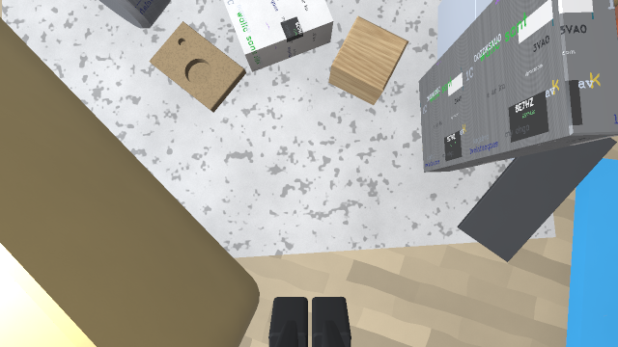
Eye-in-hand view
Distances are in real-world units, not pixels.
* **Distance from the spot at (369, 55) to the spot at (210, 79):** 12.9cm
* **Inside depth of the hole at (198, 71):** 0.9cm
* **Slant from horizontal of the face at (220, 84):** 0 degrees
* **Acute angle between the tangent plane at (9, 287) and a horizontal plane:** 0 degrees
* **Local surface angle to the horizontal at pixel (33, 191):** 90 degrees
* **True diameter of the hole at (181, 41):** 0.6cm
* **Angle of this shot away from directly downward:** 4 degrees
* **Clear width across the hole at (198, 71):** 2.2cm
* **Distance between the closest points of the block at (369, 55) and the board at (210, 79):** 7.0cm
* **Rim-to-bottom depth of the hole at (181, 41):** 0.6cm
